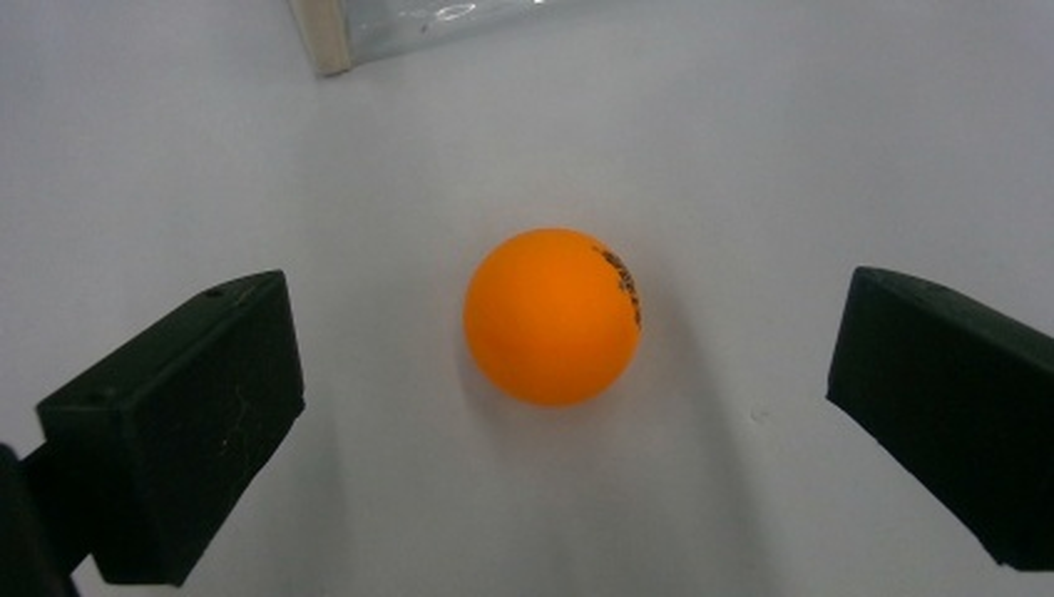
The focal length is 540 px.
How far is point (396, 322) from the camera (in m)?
0.146
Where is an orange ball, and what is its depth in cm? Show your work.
Location: (555, 314)
Opposite edges: (463, 318), (640, 318)
Apparent size = 640 - 463 = 177 px
Physical size: about 3.8 cm
Distance = focal length * physical size / apparent size = 540 * 3.8 / 177 = 11.6 cm
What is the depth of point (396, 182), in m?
0.157
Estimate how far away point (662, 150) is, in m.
0.158
